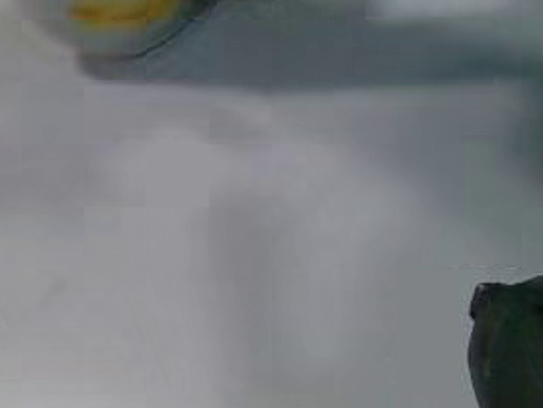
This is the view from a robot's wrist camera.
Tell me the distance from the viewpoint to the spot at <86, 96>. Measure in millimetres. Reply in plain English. From where the picture was taken, the spot at <86, 96> is about 305 mm away.
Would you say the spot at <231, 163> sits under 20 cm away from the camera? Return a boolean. False
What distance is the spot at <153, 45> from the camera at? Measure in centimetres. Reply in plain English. From the viewpoint of this photo, the spot at <153, 45> is 30.9 cm away.
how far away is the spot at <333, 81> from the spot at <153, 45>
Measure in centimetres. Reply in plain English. The estimated distance from the spot at <333, 81> to the spot at <153, 45> is 7.3 cm.
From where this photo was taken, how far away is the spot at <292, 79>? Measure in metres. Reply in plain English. The distance between the lens and the spot at <292, 79> is 0.291 m.
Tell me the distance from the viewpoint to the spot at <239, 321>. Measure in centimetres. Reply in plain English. From where the picture was taken, the spot at <239, 321> is about 23.3 cm away.
